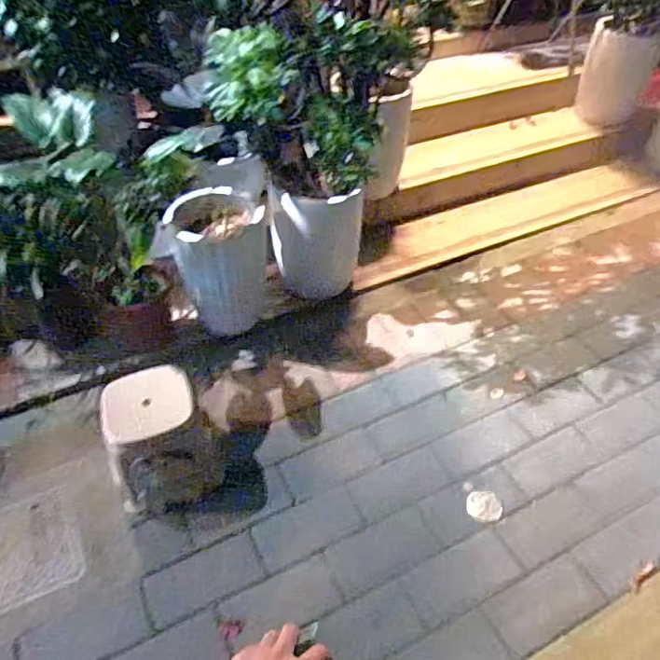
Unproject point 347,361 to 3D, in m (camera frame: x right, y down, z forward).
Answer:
(0.060, 0.109, 1.912)

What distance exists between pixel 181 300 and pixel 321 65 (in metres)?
0.906

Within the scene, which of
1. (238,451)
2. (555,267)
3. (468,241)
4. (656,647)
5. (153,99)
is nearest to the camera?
(656,647)

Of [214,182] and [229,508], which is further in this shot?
[214,182]

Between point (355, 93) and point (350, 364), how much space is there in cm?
88.7

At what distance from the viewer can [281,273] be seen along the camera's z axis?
2096 millimetres

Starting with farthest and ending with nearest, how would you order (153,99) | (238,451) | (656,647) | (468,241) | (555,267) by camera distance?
(468,241) > (555,267) > (153,99) > (238,451) > (656,647)

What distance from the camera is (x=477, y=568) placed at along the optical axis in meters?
1.435

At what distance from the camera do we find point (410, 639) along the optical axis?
1.350 m

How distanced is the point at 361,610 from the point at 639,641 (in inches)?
27.03

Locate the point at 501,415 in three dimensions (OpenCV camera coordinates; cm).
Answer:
(56.5, 28.2, 180.3)

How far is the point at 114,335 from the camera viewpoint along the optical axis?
6.016 ft

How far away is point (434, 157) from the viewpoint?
253.8cm

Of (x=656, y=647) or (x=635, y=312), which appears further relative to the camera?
(x=635, y=312)

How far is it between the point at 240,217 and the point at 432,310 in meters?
0.838

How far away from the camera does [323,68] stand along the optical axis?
1.616 metres

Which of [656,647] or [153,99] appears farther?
[153,99]

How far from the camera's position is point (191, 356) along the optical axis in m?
2.001

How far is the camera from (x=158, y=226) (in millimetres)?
1742

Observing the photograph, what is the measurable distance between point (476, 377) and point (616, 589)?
74.0cm

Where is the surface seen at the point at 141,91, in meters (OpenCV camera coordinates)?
(-0.715, -0.902, 2.068)

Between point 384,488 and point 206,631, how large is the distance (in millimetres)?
606

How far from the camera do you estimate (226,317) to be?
73.45 inches
